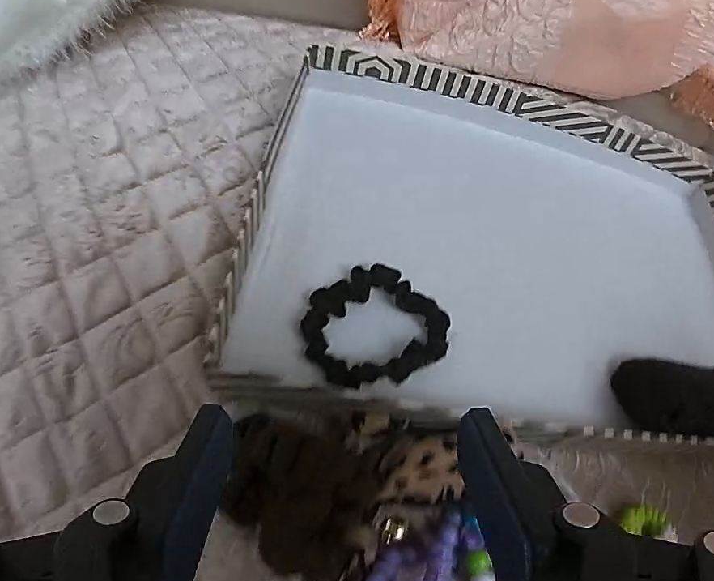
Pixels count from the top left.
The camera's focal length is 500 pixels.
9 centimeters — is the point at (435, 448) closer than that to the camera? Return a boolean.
false

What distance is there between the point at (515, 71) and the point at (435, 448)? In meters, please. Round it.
0.33 meters

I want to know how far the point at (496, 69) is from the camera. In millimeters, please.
379 millimeters

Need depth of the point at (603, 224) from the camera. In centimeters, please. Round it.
30 centimeters

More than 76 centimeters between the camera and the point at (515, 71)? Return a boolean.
false

